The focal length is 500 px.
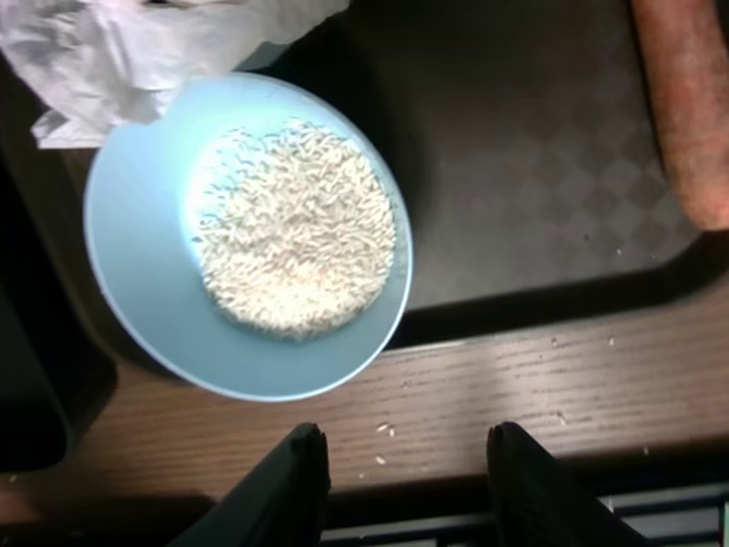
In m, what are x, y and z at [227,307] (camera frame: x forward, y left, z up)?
(0.222, 0.060, -0.015)

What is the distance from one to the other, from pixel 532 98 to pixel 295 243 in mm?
109

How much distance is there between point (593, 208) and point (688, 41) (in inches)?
2.58

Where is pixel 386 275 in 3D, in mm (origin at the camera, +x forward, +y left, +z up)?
(202, -9, -1)

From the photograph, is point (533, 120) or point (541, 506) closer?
point (541, 506)

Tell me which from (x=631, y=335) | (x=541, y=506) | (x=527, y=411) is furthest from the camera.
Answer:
(x=527, y=411)

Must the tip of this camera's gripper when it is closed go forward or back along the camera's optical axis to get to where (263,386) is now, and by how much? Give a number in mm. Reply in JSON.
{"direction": "forward", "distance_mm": 104}

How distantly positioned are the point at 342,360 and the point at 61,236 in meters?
0.143

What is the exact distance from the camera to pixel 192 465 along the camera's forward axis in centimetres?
27.9

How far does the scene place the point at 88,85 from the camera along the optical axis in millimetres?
177

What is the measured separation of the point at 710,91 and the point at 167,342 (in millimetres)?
215

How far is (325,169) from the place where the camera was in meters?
0.198

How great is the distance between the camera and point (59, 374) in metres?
0.230

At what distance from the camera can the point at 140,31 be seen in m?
0.145

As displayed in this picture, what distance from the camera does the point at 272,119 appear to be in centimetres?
19.7

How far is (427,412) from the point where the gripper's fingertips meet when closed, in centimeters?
15.1

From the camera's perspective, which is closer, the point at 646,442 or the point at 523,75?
the point at 523,75

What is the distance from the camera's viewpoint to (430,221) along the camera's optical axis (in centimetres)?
20.7

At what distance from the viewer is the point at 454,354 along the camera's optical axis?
0.747 feet

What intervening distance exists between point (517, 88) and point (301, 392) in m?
0.142

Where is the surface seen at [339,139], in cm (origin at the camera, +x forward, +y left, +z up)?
(19.4, 0.9, 5.2)

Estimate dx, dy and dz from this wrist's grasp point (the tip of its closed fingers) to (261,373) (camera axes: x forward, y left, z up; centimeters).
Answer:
(11.0, 4.8, -0.7)

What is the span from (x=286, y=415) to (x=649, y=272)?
184 mm

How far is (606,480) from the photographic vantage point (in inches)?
8.86

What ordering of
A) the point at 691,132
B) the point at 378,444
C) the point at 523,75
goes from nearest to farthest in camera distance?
the point at 691,132
the point at 523,75
the point at 378,444

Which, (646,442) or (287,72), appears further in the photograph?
(646,442)

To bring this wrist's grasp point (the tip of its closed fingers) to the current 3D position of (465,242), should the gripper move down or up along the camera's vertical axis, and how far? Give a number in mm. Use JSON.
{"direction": "up", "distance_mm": 47}
